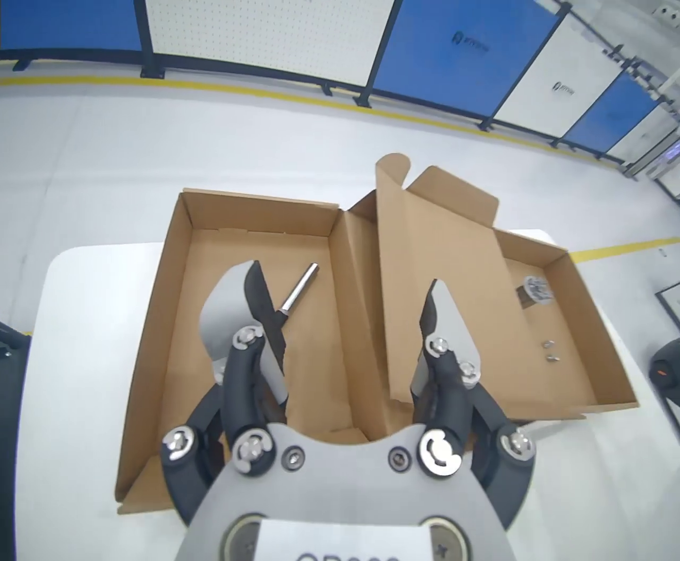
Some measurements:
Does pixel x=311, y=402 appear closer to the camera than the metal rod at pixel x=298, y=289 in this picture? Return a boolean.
true
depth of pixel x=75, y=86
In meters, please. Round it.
Estimated at 1.3 metres.
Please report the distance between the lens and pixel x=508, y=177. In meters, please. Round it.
I'd estimate 2.1 metres.
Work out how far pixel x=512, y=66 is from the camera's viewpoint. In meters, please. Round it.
I'd say 1.9 metres.
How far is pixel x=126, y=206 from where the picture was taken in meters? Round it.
Somewhere near 1.0 metres.
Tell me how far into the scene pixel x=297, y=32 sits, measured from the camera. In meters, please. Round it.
The depth is 1.4 metres.
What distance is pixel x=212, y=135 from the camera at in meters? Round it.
The depth is 1.4 metres.
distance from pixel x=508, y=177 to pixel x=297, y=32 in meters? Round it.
approx 1.9 metres
